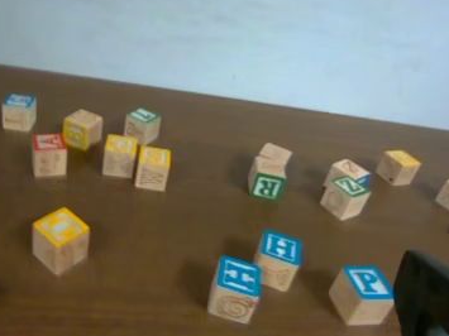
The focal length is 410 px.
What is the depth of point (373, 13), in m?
0.58
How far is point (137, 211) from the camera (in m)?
0.38
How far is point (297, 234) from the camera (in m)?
0.39
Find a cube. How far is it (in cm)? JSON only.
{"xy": [235, 289], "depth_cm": 27.8}
